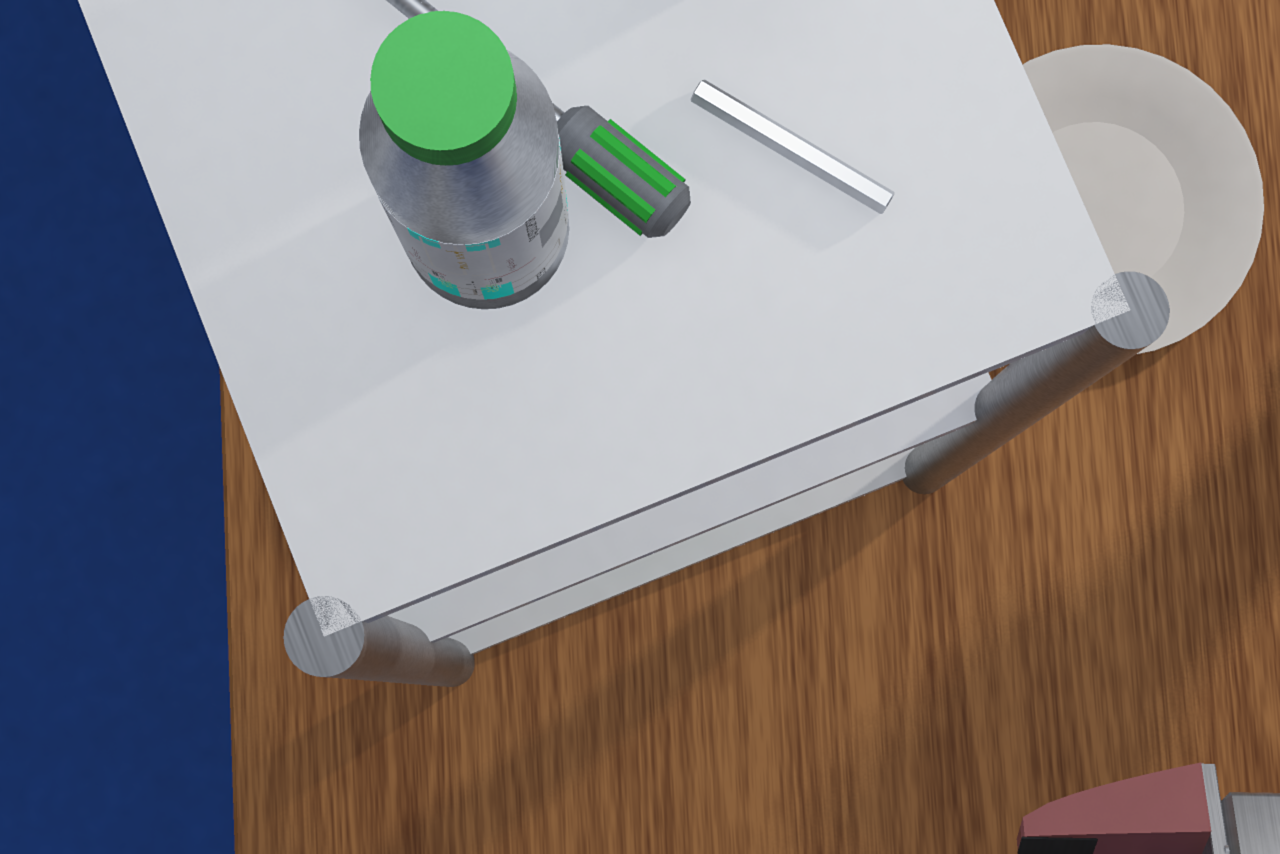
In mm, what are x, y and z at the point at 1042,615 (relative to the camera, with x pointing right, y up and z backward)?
(185, -87, -988)

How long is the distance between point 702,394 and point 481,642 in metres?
0.412

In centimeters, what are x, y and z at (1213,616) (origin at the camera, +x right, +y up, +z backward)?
(26.4, -8.7, -98.8)

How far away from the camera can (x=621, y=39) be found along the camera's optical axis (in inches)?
23.40

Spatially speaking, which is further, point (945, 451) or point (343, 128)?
point (945, 451)

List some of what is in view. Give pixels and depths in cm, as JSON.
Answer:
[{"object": "screwdriver", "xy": [610, 164], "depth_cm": 57.1}]

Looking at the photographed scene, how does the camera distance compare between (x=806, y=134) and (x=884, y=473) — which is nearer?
(x=806, y=134)

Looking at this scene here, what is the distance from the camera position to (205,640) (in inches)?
66.07

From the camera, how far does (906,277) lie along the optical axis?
0.586 m

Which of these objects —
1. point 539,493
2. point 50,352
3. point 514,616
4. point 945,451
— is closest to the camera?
point 539,493

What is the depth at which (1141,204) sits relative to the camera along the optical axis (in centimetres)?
100.9

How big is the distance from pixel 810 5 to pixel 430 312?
0.136 meters

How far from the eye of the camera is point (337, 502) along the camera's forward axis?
57.8 centimetres

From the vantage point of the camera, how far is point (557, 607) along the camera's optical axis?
0.972 metres

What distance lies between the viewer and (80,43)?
1.739 metres

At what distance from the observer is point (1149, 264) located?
1005 mm

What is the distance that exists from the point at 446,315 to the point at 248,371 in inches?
2.19

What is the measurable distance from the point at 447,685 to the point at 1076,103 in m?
0.400
